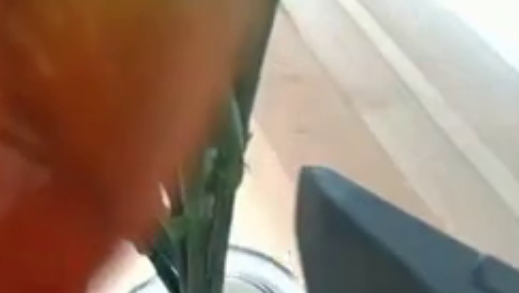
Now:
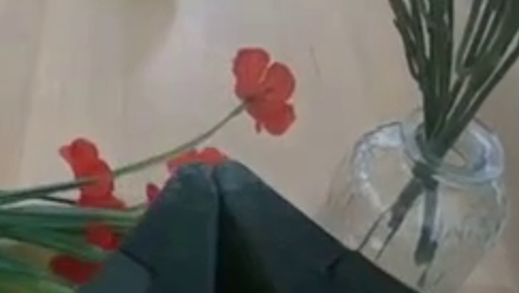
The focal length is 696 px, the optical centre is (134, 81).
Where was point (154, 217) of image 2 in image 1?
on the gripper
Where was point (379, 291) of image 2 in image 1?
on the gripper
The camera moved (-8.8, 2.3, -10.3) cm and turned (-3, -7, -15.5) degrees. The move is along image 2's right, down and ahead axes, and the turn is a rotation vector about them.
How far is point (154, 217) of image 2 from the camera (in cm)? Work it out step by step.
Match in image 1: it moves with the camera, so can't triangulate
Depth ≈ 8.4 cm
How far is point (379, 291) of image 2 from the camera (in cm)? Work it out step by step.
Match in image 1: it moves with the camera, so can't triangulate
Depth ≈ 6.7 cm
